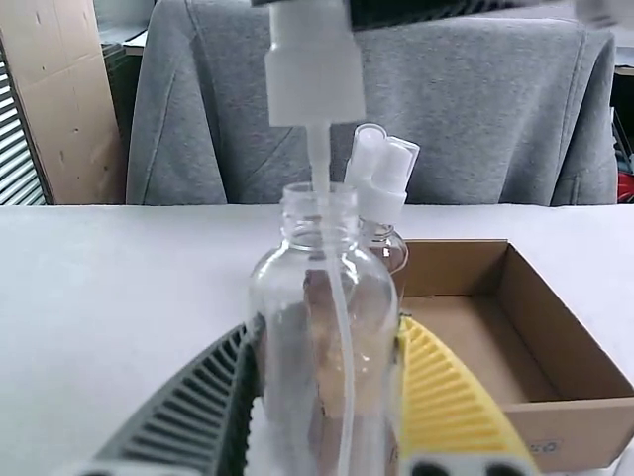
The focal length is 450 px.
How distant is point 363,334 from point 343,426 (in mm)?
28

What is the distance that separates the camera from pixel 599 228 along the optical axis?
517mm

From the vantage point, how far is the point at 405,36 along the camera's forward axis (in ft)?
1.567

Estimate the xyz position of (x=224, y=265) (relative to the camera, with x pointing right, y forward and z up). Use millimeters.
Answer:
(-87, 415, -22)

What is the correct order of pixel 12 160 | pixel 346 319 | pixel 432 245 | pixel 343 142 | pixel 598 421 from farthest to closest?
pixel 12 160 > pixel 343 142 > pixel 432 245 > pixel 598 421 > pixel 346 319

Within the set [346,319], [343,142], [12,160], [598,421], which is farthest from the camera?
[12,160]

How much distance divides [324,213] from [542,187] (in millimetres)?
562

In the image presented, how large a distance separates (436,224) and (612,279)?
181 millimetres

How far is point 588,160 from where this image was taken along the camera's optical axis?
56.9 centimetres

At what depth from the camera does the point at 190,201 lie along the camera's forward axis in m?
0.557

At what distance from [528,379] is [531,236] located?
22.5 centimetres

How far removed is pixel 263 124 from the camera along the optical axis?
53.2cm

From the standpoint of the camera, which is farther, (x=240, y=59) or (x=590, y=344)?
(x=240, y=59)

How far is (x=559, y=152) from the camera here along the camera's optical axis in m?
0.564

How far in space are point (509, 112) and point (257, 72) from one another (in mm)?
298

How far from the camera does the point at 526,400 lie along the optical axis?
310 mm

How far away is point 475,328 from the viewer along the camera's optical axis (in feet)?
1.212

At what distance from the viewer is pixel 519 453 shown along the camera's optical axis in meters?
0.084

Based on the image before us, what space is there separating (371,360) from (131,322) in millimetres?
284

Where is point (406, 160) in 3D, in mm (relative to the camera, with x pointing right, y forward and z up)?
(48, 243, 44)

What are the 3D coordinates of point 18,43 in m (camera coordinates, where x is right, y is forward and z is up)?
(-0.738, 1.097, 0.488)
